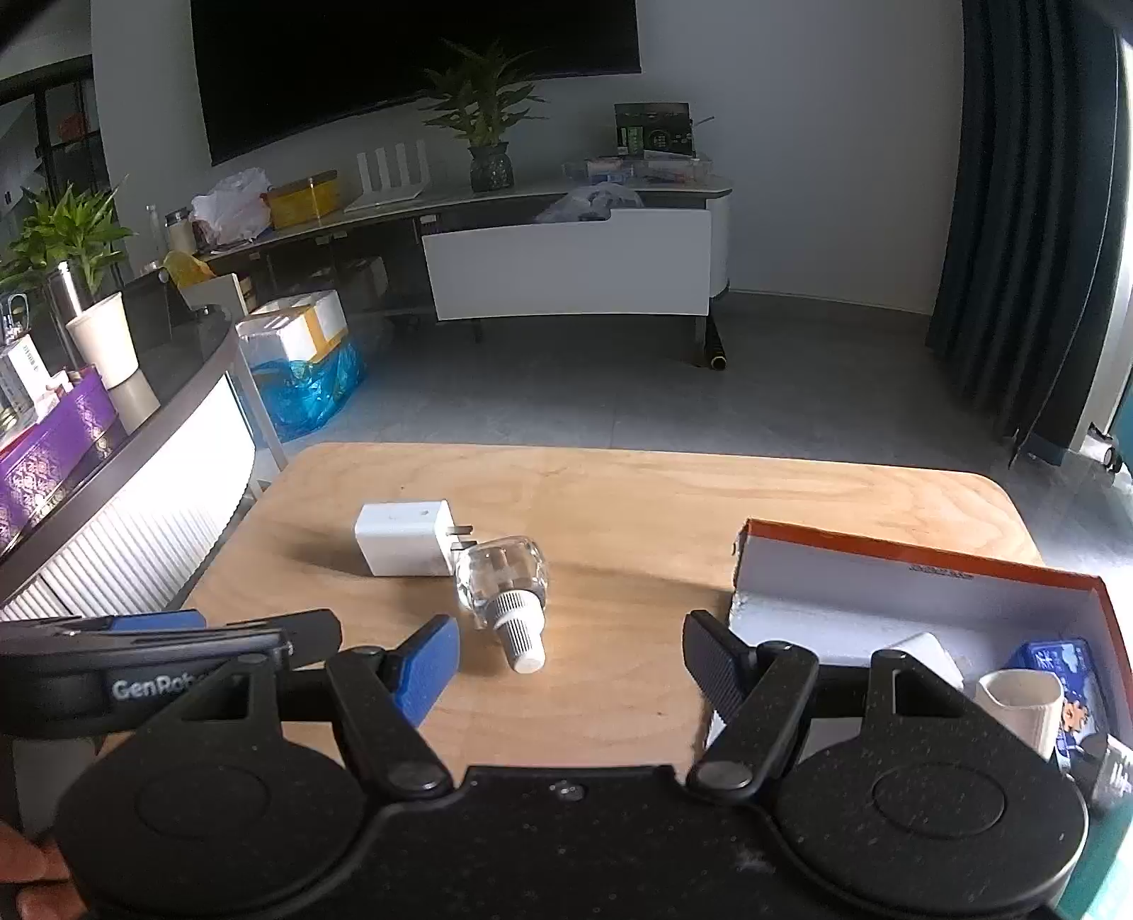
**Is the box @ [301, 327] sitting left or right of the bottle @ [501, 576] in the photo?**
left

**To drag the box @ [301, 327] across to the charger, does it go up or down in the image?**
down

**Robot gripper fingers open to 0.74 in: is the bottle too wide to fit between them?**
yes

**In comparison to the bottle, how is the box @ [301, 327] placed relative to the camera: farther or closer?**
farther

